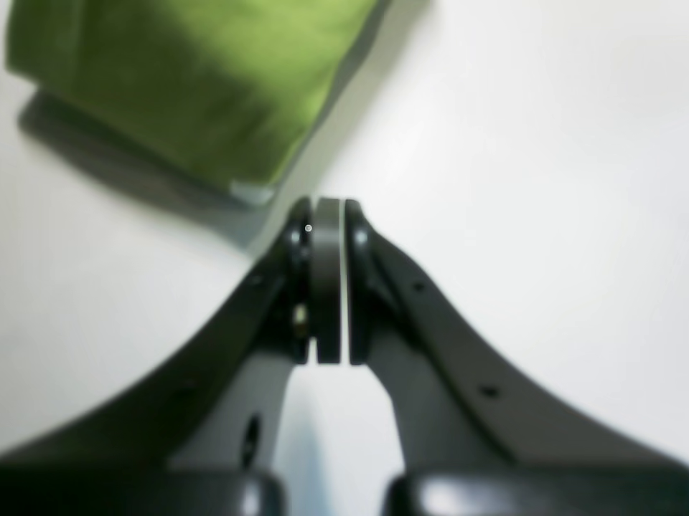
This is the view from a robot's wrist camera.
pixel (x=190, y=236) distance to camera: 173 millimeters
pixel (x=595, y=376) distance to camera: 203 millimeters
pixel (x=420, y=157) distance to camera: 196 millimeters
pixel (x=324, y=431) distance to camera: 171 millimeters
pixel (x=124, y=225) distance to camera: 167 millimeters
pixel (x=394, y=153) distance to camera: 193 millimeters
